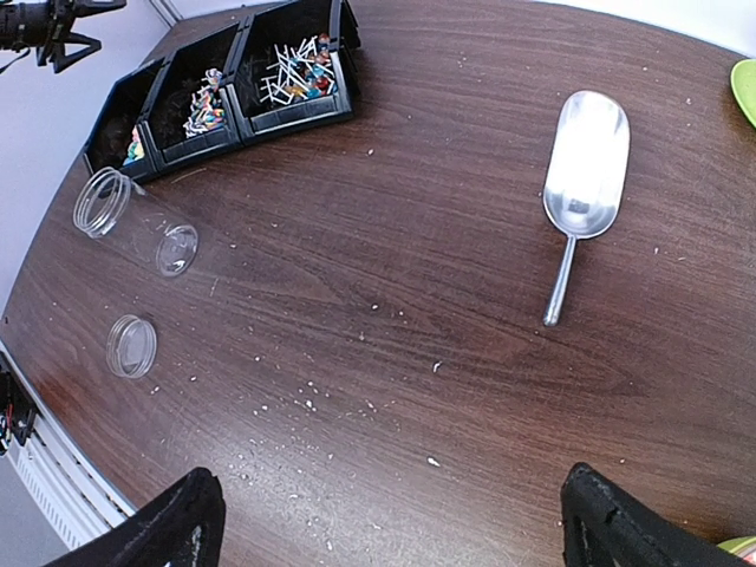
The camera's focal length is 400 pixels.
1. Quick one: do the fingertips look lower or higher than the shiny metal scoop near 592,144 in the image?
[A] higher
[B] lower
[B] lower
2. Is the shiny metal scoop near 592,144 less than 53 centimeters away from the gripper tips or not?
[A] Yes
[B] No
[A] Yes
